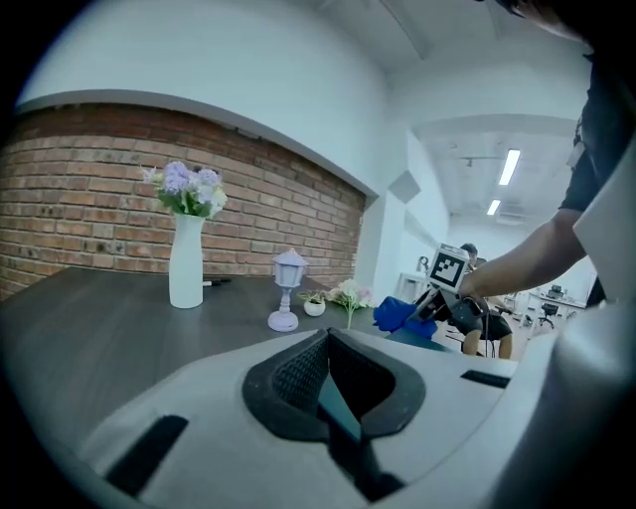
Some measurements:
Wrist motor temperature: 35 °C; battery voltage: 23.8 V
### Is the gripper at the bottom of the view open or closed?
Partly open, with its tips close together.

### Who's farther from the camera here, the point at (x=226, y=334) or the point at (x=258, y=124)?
The point at (x=258, y=124)

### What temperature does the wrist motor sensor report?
The wrist motor temperature is 35 °C.

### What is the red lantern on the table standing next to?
The lantern is pale purple, not red.

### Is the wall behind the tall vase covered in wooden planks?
No, the wall behind it is brick.

